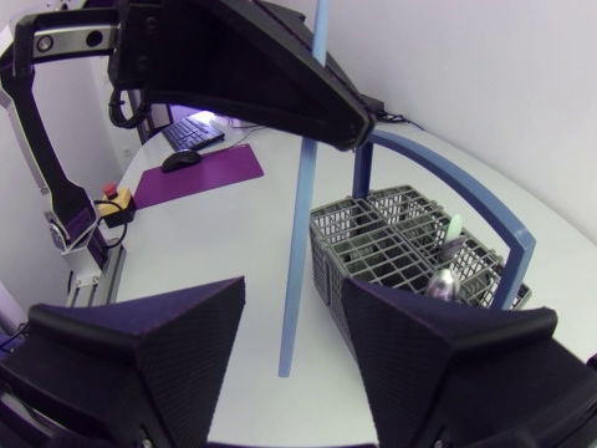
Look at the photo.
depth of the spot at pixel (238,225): 0.52 metres.
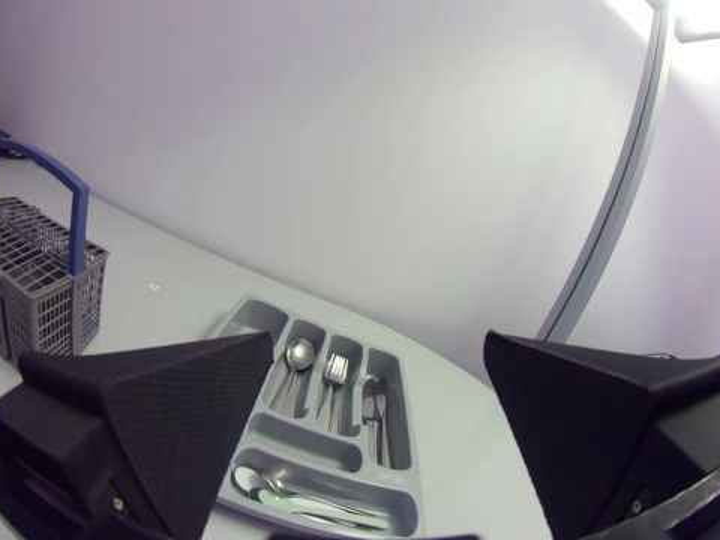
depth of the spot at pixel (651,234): 0.82 metres.
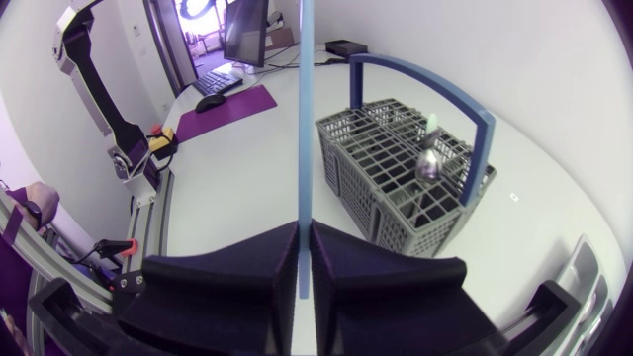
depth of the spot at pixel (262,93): 0.76 metres.
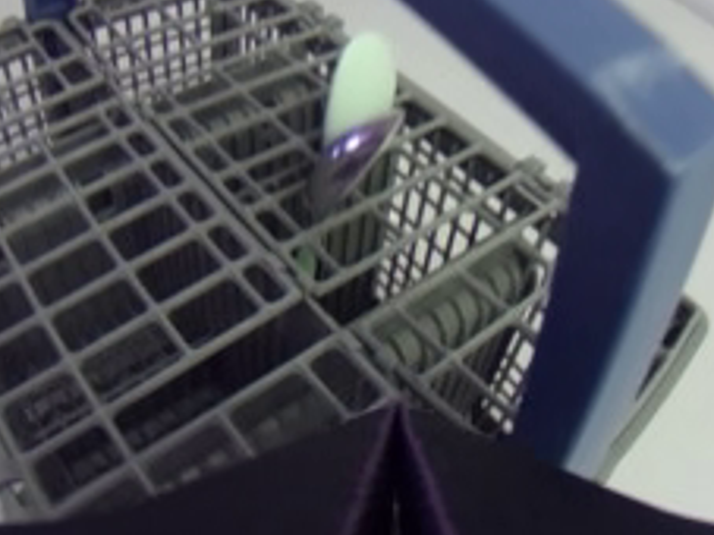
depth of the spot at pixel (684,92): 0.06 metres.
